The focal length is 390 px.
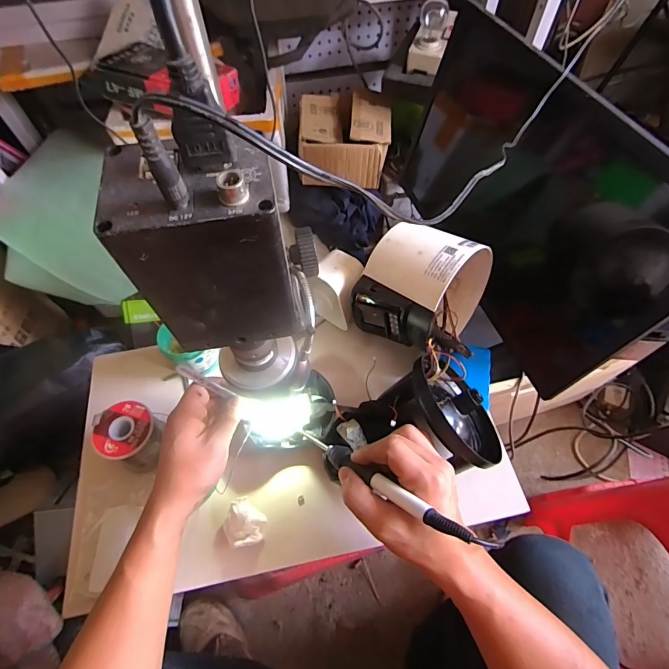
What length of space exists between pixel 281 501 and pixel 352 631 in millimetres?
496

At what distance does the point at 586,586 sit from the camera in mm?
381

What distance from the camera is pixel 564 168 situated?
1354 mm

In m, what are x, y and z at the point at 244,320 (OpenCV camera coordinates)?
(-0.047, -0.007, 0.201)

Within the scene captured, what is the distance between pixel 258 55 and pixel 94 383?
0.735 m

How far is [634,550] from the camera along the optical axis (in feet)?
2.584

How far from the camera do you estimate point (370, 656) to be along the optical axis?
28.54 inches

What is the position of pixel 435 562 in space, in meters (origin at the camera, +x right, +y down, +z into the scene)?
(0.082, 0.185, 0.315)

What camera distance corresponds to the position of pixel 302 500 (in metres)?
0.440

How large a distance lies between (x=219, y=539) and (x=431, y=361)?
0.305m

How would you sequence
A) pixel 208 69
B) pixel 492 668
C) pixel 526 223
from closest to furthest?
pixel 208 69 → pixel 492 668 → pixel 526 223

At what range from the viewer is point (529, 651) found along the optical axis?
31.0cm

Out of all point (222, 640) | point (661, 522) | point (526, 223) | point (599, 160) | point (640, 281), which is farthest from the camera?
point (599, 160)

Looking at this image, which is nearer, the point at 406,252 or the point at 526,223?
the point at 406,252

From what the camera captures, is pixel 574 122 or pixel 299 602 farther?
pixel 574 122

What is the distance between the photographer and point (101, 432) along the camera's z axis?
1.366ft

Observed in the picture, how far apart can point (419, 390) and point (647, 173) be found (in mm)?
1118

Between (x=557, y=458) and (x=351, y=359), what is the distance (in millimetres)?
672

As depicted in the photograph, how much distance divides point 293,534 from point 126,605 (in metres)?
0.164

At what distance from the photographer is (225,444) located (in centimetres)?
37.8

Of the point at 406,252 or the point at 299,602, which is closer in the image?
the point at 406,252

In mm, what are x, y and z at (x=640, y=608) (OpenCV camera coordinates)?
(581, 522, 738)

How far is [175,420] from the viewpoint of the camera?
372 millimetres
